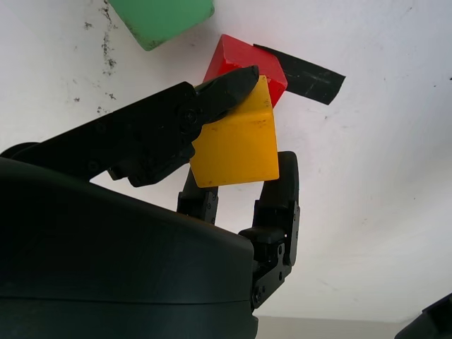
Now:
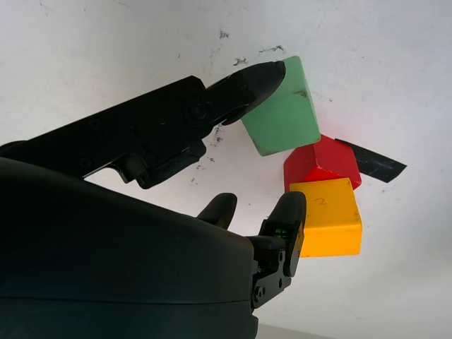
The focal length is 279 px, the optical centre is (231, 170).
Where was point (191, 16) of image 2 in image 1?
out of view
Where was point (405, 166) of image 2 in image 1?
[344, 77]
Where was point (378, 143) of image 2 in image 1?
[306, 47]
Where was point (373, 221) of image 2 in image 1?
[322, 161]
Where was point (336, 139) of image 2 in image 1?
[255, 45]
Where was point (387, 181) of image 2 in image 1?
[327, 103]
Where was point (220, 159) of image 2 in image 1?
[123, 95]
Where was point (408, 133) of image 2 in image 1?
[338, 27]
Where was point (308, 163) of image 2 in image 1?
[217, 65]
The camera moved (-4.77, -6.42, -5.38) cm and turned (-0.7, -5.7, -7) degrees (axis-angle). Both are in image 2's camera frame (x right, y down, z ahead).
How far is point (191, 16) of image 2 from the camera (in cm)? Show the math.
Same point in image 1: out of view, so can't triangulate
Estimated depth ≈ 19.3 cm
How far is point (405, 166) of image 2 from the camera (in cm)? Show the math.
Same point in image 1: (344, 77)
Lens distortion: small
Without the rotation = (344, 77) rotated by (0.7, 5.7, 7) degrees = (390, 86)
Shift in y = 86 - 166 = -80 px
Pixels from centre = 86 - 170 = -84 px
Depth = (focal length * move down - pixels from centre * move ahead) / shift = (279 * (-6.42) - (-84) * (-5.38)) / (-80) = (-1791.18 - 451.92) / (-80) = -2243.1 / (-80) = 28.0 cm
